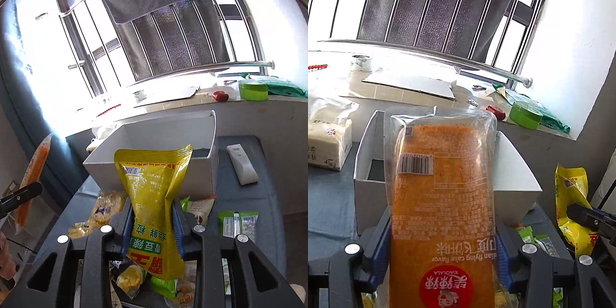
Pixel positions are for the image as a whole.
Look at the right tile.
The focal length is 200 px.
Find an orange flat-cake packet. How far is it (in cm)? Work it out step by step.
Position in the image: (445, 193)
Edge pixels: (391, 217), (493, 216)
Size in the image = sqrt((493 - 391)^2 + (217 - 216)^2) = 102 px
Physical size: about 5.2 cm
Depth = focal length * physical size / size in the image = 200 * 5.2 / 102 = 10.2 cm
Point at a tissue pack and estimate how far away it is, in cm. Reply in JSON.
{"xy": [318, 145], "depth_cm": 33.0}
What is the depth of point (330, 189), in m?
0.33
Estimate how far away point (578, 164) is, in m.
0.73
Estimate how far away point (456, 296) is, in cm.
7.9
